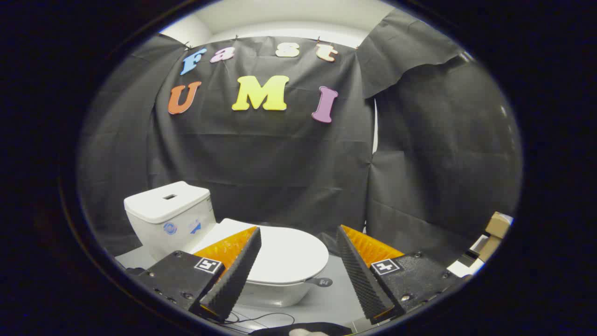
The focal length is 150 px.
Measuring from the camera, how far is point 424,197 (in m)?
0.53

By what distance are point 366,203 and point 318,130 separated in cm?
70.2

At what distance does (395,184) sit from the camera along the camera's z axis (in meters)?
0.76

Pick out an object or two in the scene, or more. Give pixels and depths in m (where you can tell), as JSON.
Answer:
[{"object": "toilet lid", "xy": [286, 254]}, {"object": "small white toilet", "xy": [224, 234], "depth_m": 0.485}]

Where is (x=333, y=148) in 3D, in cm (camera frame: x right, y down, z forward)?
(23.0, -18.9, 109.7)

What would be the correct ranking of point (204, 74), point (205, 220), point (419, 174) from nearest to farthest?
1. point (205, 220)
2. point (419, 174)
3. point (204, 74)

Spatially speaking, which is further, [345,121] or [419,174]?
[345,121]

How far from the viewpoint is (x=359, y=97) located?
94.0 cm

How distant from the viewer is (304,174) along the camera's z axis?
1128 mm

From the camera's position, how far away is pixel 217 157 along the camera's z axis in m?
0.98

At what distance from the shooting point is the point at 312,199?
46.38 inches

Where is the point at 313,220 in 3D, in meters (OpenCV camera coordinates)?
(0.087, 0.479, 1.202)

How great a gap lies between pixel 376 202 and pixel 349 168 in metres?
0.35

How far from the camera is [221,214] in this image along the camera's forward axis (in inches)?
43.09

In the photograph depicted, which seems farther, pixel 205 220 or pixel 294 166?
pixel 294 166

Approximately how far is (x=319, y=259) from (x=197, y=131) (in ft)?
3.93

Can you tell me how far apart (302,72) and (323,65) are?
0.663 ft

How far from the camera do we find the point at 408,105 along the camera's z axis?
59.1 cm
